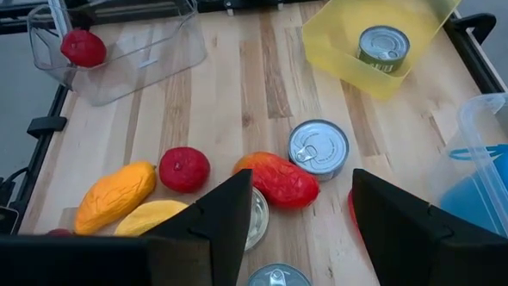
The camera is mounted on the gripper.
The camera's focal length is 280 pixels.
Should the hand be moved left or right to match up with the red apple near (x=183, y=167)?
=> left
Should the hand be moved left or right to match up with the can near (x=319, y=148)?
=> right
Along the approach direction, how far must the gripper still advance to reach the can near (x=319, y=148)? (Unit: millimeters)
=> around 270 mm
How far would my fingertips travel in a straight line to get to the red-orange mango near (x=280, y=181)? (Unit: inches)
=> around 9.8 in
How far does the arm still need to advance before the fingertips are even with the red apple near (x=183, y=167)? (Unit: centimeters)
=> around 23.2 cm
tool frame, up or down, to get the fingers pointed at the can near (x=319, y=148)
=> down
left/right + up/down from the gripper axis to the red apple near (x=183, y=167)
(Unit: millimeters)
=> left by 133 mm, down by 115 mm
